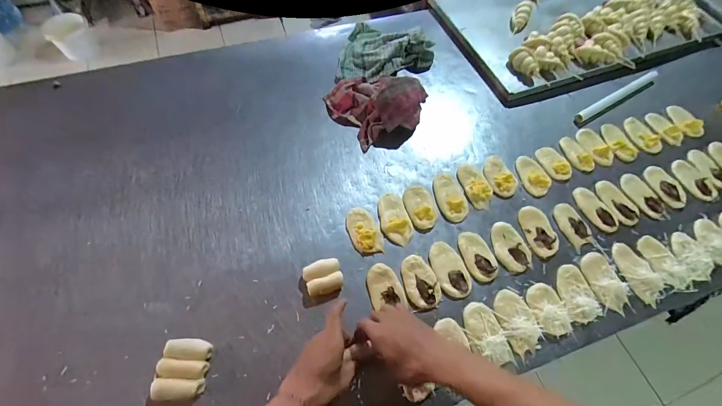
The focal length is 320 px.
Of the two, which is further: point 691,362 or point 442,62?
point 691,362

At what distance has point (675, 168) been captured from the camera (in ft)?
2.253

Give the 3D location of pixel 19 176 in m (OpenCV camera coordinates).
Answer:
(-0.635, -0.049, 0.598)

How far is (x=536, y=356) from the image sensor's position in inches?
20.04

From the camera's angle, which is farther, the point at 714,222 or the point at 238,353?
the point at 714,222

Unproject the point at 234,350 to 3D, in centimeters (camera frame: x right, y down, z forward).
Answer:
(-19.5, 22.7, 49.5)

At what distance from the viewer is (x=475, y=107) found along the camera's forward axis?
75.4 cm

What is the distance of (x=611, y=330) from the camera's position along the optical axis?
1.768 ft

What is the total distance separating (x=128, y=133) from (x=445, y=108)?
0.710 meters

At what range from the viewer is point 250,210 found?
1.996 feet

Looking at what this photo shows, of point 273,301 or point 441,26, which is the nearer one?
point 273,301

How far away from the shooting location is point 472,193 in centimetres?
63.4

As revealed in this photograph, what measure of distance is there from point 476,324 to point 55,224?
0.744 m

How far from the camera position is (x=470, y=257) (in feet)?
1.888

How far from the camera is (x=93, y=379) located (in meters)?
0.470

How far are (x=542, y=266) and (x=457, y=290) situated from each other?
170mm

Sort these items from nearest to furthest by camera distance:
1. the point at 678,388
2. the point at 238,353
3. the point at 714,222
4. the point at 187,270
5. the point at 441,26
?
the point at 238,353
the point at 187,270
the point at 714,222
the point at 441,26
the point at 678,388

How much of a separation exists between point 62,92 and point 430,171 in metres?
0.851

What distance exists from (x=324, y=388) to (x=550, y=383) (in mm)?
1436

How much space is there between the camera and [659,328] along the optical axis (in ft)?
4.296

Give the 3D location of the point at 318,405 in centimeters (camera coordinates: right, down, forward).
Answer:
(-5.0, 23.5, 37.4)

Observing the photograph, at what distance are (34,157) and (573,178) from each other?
1075 millimetres

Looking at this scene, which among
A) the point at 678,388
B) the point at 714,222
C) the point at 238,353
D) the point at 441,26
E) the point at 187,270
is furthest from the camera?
the point at 678,388
